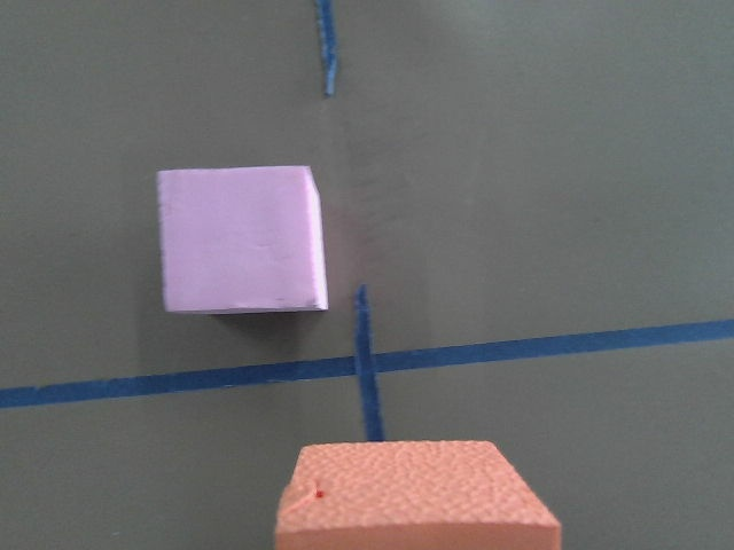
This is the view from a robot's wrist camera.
What's the length of the vector from the spot at pixel (75, 441) to the spot at pixel (564, 251) (cm)? Just the number.

26.1

What depth would a depth sensor at the camera report for the spot at pixel (75, 441) (cm)? Just the number.

25.8

depth of the spot at pixel (564, 251)
Report lengths in cm. Just the number.

27.2

Estimate how far the spot at pixel (450, 464) lies from the spot at pixel (267, 482) in the physical scene. Report lengths in cm. Just the number.

17.4

distance camera the spot at pixel (450, 464)
Report lengths in cm. Just the number.

11.1

Find the depth of the spot at pixel (267, 482). Report lengths in cm. Just the number.

26.0

So how far is the spot at pixel (553, 186) from the spot at pixel (334, 440) (cm)? Just the number.

17.0

Does the gap between the lens and the spot at pixel (463, 309) exceed 40 centimeters?

no

